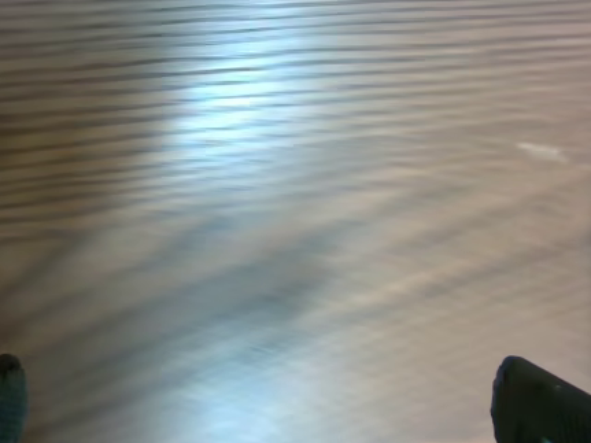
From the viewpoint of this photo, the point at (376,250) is 175 mm away.
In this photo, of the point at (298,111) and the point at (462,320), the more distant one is the point at (462,320).
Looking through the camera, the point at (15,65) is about 123 mm away.
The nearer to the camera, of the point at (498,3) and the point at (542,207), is the point at (498,3).
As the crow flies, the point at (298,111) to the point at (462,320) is 115 mm.
